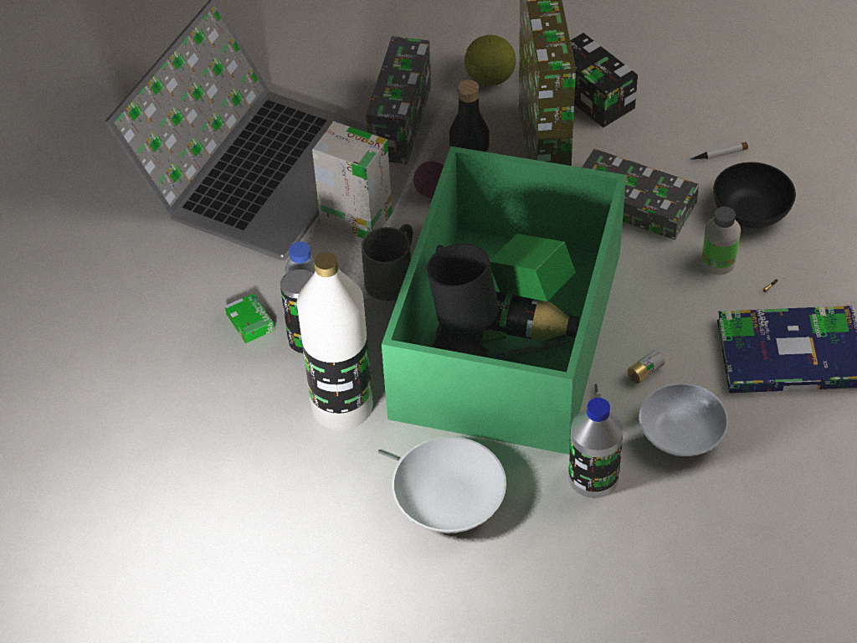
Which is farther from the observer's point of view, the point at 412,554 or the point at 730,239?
the point at 730,239

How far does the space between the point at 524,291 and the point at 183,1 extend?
0.96 m

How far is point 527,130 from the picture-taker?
9.318ft

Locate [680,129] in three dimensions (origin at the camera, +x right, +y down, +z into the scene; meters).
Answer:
(0.403, -0.307, 2.915)

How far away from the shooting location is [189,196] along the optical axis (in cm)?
283.7

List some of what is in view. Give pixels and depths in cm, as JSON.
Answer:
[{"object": "battery", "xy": [645, 366], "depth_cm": 258.4}, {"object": "box", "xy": [531, 267], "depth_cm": 251.0}]

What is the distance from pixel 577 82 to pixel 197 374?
784mm

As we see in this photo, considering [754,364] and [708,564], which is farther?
[754,364]

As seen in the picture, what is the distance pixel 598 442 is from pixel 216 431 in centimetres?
55.1

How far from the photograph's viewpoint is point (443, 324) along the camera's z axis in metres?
2.53

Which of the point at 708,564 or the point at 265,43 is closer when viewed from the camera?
the point at 708,564

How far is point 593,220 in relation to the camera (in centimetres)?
269.7

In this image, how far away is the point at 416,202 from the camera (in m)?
2.83

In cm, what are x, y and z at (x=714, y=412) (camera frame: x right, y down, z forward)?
(39.8, 12.6, 254.2)

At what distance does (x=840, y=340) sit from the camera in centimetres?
260.9

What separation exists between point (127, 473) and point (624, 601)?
0.70 metres

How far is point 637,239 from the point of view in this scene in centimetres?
277.0

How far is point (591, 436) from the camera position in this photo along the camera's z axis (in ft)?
7.82
